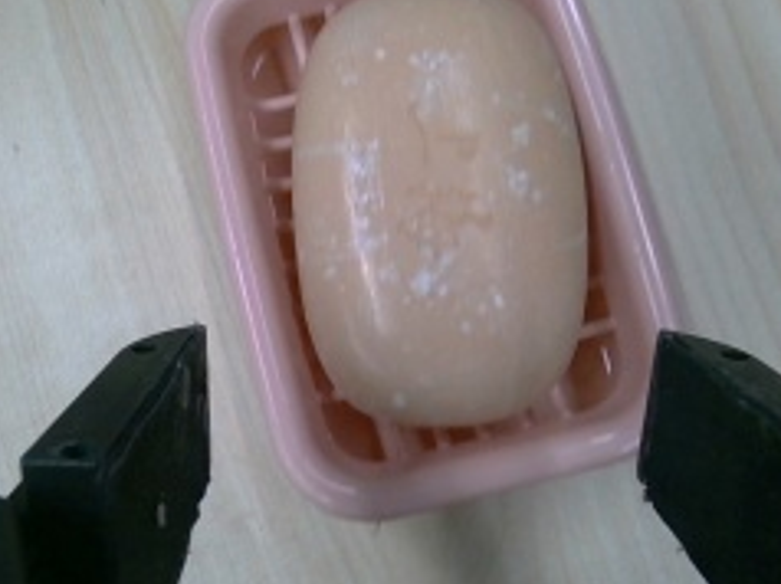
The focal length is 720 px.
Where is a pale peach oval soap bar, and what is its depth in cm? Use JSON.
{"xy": [441, 228], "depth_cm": 13.3}
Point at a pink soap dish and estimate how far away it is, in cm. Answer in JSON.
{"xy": [379, 470], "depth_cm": 13.9}
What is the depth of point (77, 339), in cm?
17.8
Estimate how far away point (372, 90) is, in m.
0.14
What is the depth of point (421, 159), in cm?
13.5
